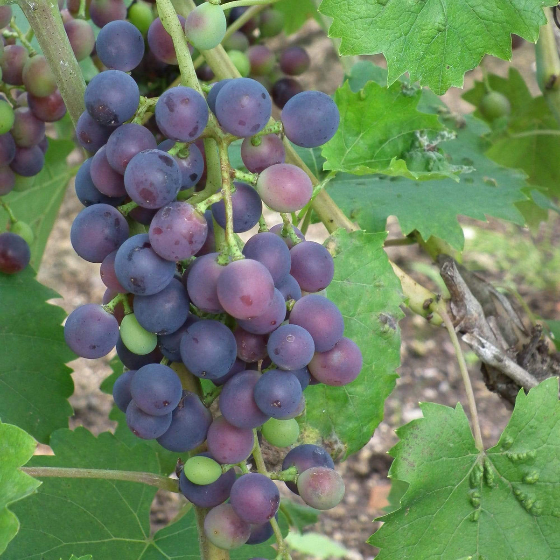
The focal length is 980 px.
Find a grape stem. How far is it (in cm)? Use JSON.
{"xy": [103, 475], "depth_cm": 29.5}
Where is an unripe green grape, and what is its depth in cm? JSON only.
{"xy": [202, 470], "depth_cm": 26.8}
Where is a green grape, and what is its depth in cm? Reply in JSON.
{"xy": [136, 336], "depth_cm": 26.2}
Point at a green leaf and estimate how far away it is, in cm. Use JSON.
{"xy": [369, 332], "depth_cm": 34.5}
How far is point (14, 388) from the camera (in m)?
0.369
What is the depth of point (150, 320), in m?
0.253
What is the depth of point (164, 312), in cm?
25.3
